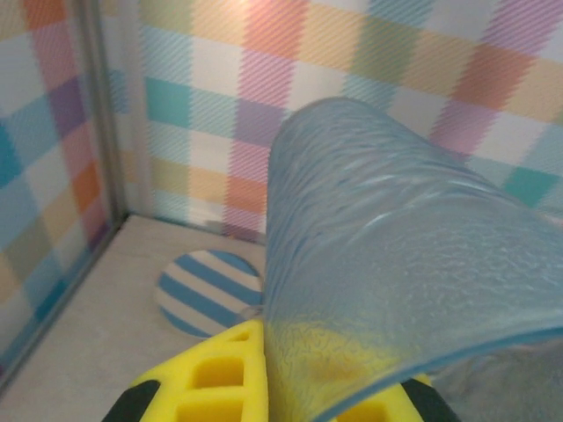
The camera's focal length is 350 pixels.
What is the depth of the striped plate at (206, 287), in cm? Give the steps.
True span ≈ 19.7 cm
Edge pixels: (168, 319), (245, 261)
Span in pixels = √((245 − 168)² + (319 − 261)²) = 96 px
Distance from the camera = focal length × true span / span in pixels = 350 × 19.7 / 96 = 71.8 cm
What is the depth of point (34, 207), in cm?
55.5
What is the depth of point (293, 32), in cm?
53.7
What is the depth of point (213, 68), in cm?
59.3
